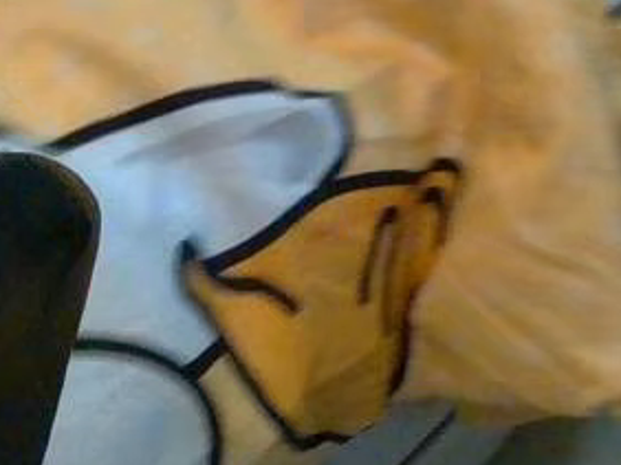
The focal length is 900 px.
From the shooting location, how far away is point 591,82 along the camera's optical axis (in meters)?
0.329

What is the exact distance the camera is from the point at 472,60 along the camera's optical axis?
0.350 meters

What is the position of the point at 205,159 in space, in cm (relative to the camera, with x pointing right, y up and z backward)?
(-3.7, 2.6, -32.1)

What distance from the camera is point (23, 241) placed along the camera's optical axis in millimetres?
84

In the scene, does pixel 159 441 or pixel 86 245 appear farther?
pixel 159 441

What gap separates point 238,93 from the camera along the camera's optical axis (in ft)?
1.074

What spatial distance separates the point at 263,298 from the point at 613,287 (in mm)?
127

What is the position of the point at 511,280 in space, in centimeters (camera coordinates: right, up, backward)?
(7.6, -1.8, -34.7)

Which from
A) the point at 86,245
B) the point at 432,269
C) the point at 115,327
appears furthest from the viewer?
the point at 432,269

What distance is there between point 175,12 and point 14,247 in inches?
10.82

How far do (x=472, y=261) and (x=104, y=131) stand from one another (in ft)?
0.486

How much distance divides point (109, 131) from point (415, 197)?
0.121m

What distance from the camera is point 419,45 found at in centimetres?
36.2

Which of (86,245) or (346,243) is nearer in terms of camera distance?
(86,245)

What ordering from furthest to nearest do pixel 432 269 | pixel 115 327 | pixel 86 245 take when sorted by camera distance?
pixel 432 269 → pixel 115 327 → pixel 86 245

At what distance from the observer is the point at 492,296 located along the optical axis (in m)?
0.352

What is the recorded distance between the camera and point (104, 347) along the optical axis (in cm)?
29.2

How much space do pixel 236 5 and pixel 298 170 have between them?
7.8cm

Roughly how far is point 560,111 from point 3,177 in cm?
27.1

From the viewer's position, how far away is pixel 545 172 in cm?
33.7

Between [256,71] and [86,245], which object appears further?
[256,71]

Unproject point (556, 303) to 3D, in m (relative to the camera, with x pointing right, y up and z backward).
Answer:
(0.091, -0.026, -0.340)

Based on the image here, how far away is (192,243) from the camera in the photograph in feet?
1.027
